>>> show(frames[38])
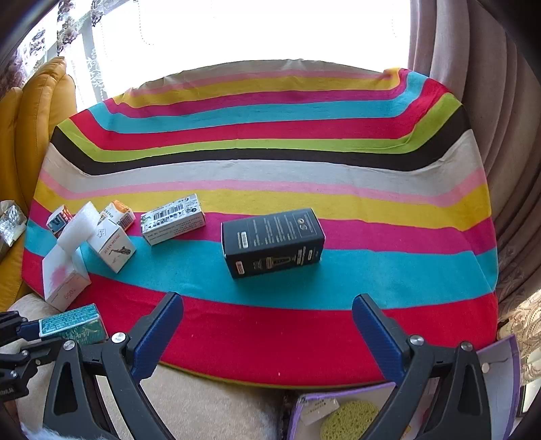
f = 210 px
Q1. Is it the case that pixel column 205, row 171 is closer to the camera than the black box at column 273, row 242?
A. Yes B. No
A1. B. No

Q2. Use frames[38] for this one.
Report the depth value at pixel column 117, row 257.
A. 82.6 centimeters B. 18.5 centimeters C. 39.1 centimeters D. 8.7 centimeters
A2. B. 18.5 centimeters

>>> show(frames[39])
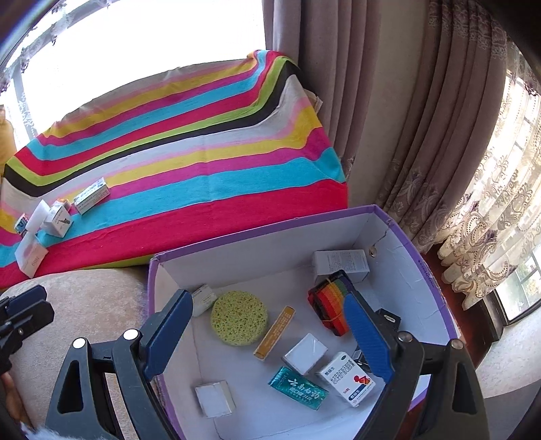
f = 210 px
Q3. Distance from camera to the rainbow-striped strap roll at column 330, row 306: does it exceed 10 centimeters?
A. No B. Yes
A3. B. Yes

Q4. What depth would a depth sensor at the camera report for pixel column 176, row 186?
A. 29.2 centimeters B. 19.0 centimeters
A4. A. 29.2 centimeters

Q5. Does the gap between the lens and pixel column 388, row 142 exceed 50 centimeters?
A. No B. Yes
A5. B. Yes

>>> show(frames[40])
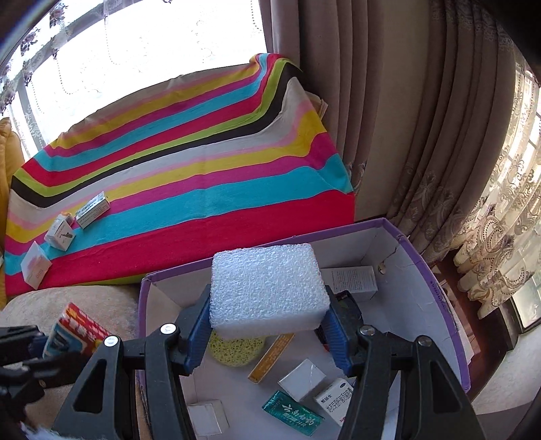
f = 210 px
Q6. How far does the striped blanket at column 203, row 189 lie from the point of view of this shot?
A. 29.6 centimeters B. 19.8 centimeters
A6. A. 29.6 centimeters

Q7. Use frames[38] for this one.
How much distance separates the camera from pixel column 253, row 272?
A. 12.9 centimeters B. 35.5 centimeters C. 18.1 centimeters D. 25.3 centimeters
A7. C. 18.1 centimeters

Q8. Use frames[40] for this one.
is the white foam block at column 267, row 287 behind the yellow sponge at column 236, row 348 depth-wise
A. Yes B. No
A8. B. No

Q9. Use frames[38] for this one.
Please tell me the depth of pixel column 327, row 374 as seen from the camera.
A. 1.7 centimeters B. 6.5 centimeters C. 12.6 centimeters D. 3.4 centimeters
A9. C. 12.6 centimeters

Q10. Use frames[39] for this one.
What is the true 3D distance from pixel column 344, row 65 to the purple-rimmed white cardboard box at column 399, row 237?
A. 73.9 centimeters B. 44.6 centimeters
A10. B. 44.6 centimeters

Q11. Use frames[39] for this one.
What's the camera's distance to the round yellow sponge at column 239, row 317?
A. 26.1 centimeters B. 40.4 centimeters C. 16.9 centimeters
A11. A. 26.1 centimeters

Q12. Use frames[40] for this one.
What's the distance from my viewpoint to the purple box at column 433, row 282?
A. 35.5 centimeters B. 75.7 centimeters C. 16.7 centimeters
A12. C. 16.7 centimeters

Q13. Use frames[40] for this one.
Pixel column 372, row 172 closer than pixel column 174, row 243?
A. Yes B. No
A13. B. No

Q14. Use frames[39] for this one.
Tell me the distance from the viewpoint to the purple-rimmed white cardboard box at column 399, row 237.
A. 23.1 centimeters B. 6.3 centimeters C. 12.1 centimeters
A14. A. 23.1 centimeters

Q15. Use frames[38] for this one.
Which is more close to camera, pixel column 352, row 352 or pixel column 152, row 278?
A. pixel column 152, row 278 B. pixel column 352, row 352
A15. B. pixel column 352, row 352

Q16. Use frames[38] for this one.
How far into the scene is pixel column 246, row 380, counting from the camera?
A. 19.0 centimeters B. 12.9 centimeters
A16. B. 12.9 centimeters

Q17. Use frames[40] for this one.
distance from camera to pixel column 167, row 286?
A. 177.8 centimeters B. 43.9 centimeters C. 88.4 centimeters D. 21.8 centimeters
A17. D. 21.8 centimeters

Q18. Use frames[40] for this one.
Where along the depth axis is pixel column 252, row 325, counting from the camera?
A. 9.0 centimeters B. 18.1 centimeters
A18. A. 9.0 centimeters

